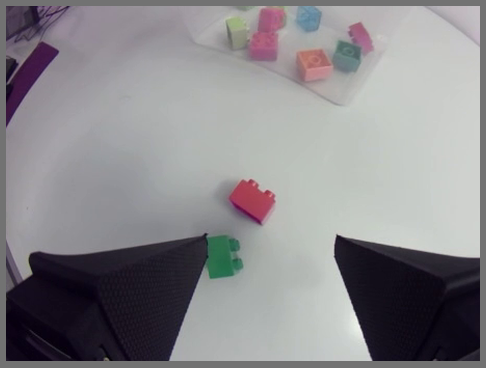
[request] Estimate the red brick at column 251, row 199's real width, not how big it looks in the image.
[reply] around 0.022 m
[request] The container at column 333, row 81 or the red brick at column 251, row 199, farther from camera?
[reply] the container
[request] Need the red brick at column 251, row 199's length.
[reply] around 0.033 m
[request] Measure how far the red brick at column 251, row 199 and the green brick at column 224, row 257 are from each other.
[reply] around 0.049 m
